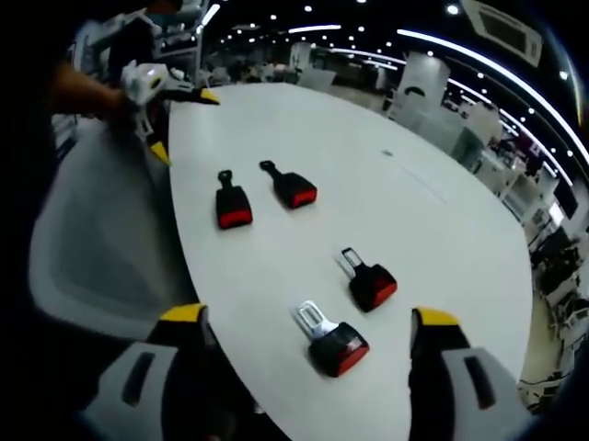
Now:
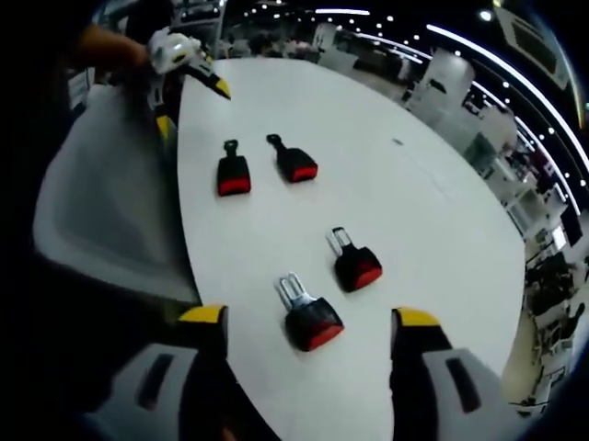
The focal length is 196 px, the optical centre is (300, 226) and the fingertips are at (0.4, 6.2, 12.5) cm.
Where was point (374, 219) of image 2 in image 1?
[379, 234]
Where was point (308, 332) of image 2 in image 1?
[335, 358]
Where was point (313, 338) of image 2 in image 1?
[341, 363]
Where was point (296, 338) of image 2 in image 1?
[324, 366]
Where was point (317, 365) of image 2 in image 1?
[346, 389]
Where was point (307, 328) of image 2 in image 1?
[333, 355]
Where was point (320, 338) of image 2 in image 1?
[348, 362]
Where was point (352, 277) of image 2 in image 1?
[369, 297]
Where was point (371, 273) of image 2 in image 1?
[386, 289]
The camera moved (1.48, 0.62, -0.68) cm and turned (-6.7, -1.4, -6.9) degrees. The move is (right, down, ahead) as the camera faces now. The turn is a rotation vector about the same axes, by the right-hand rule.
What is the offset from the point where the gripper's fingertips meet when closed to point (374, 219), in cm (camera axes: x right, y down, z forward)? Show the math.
Match in image 1: (379, 234)
Lens distortion: too large to triangulate
Estimated depth ≈ 30.7 cm
Right of the camera ≈ 12.2 cm
Down from the camera ≈ -1.2 cm
From the fingertips = (right, down, depth) − fingertips = (12.2, -1.2, 30.7) − (0.4, 6.2, 12.5) = (11.8, -7.4, 18.2) cm
Is that point where the fingertips would close? no
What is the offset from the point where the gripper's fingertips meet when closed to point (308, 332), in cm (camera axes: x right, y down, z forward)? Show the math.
Match in image 1: (335, 358)
Lens distortion: too large to triangulate
Estimated depth ≈ 16.9 cm
Right of the camera ≈ 0.8 cm
Down from the camera ≈ 10.2 cm
From the fingertips = (right, down, depth) − fingertips = (0.8, 10.2, 16.9) − (0.4, 6.2, 12.5) = (0.4, 4.0, 4.4) cm
Is that point where the fingertips would close? no
